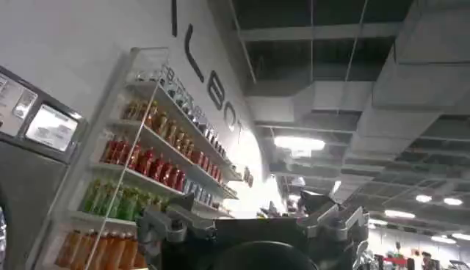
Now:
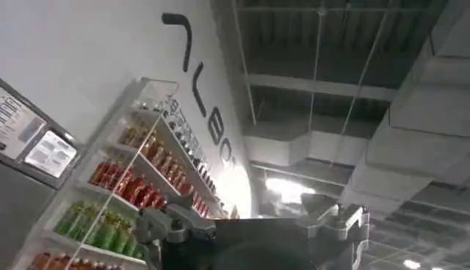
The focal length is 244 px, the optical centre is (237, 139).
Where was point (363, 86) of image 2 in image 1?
[365, 25]
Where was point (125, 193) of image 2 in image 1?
[138, 166]
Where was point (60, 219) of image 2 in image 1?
[82, 199]
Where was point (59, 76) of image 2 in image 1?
[46, 57]
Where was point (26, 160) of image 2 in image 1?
[27, 135]
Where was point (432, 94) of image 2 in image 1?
[441, 20]
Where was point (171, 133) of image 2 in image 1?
[172, 101]
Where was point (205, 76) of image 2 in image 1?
[196, 39]
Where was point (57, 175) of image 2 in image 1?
[63, 149]
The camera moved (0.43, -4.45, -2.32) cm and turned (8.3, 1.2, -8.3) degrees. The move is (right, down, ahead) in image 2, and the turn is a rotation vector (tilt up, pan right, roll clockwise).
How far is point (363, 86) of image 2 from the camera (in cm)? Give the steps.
Match in image 1: (365, 25)
Lens distortion: small
Without the rotation = (365, 25) rotated by (-8.3, -1.2, 8.3) degrees = (364, 84)
Shift in y = 84 - 86 = -2 px, too small to triangulate
Depth ≈ 358.6 cm
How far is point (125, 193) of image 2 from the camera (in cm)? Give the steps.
Match in image 1: (138, 166)
Lens distortion: small
Without the rotation = (138, 166) rotated by (-8.3, -1.2, 8.3) degrees = (124, 187)
Shift in y = 187 - 193 = -6 px, too small to triangulate
Depth ≈ 171.7 cm
